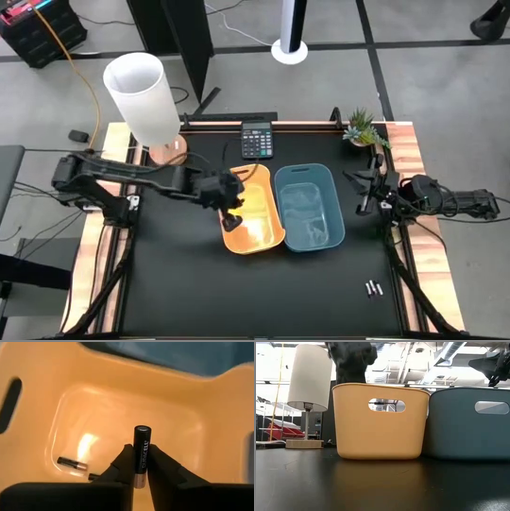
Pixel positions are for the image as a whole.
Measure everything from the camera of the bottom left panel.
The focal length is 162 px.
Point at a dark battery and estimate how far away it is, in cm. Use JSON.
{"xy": [142, 455], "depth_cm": 9.4}
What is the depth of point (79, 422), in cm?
25.6
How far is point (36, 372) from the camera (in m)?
0.20
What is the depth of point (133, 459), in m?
0.08
